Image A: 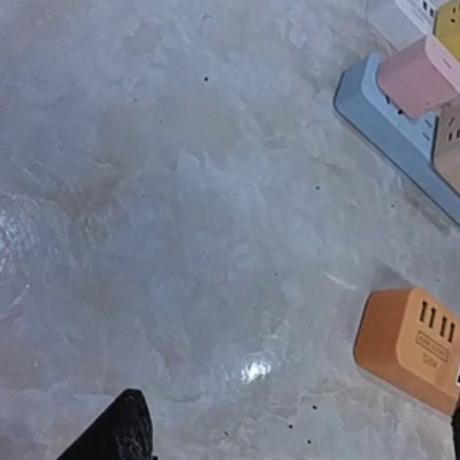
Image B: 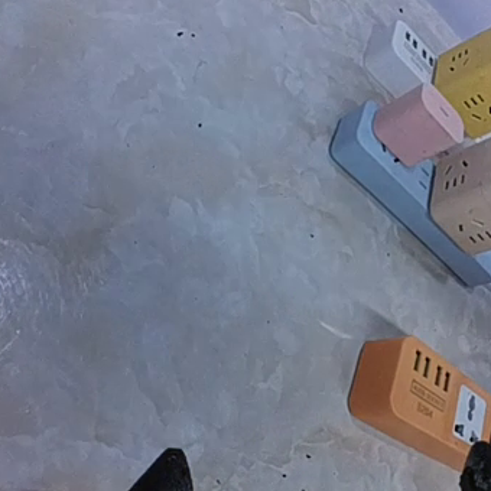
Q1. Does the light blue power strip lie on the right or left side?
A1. right

